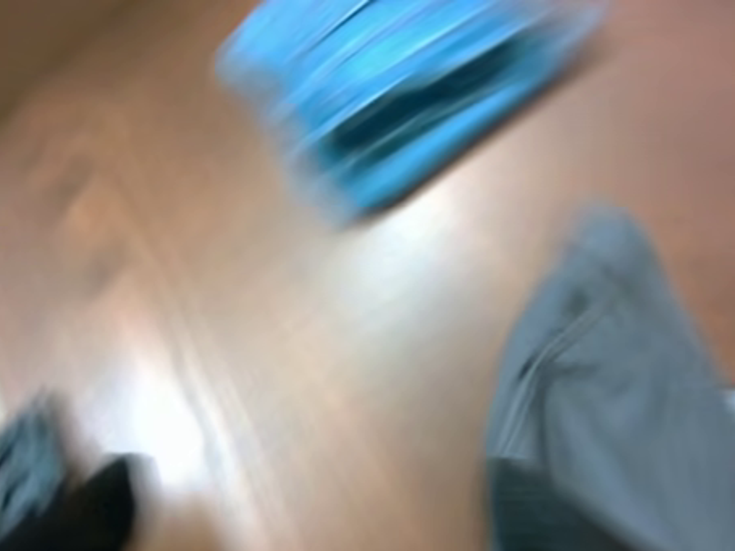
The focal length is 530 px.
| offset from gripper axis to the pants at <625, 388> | right 18.9cm; down 11.5cm |
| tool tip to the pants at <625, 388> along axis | 19.2cm |
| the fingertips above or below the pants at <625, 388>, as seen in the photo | below |
